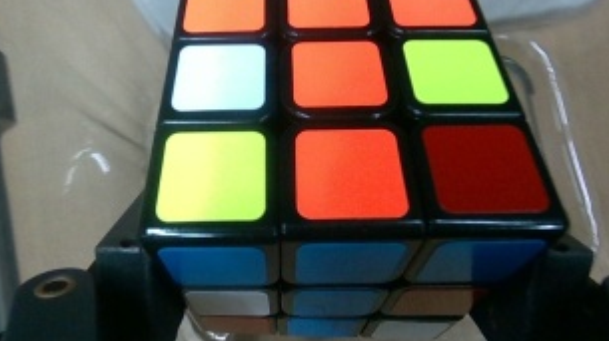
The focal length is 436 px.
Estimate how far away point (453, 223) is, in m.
0.065
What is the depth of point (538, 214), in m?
0.065
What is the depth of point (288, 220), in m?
0.066
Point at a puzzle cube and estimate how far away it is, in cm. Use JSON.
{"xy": [348, 144], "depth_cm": 7.2}
